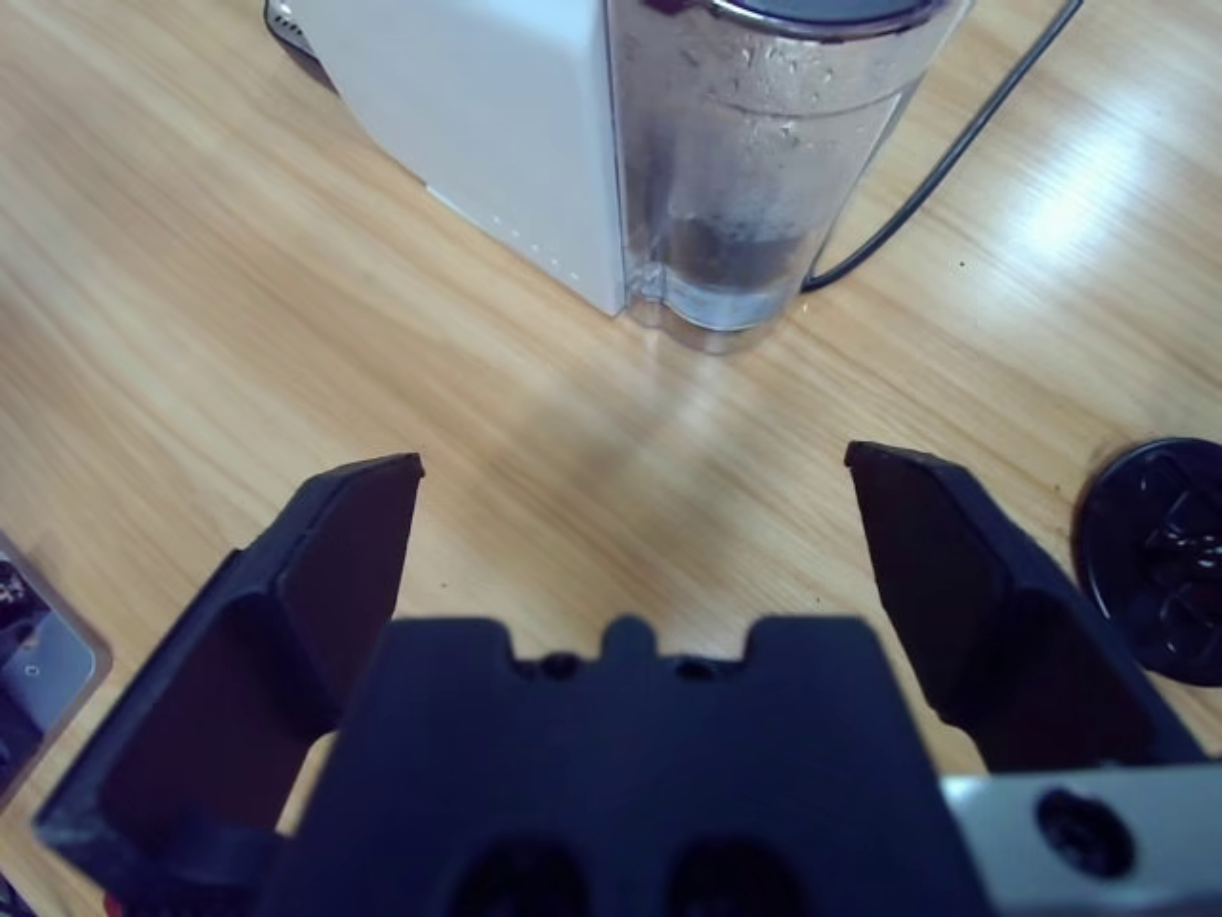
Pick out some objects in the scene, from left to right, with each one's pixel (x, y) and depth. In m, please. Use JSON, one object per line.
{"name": "gray smartphone", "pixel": [52, 661], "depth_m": 0.249}
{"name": "white coffee machine", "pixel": [694, 161], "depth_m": 0.162}
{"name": "black cable", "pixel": [816, 281], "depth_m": 0.279}
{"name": "black round plastic disc", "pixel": [1148, 535], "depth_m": 0.246}

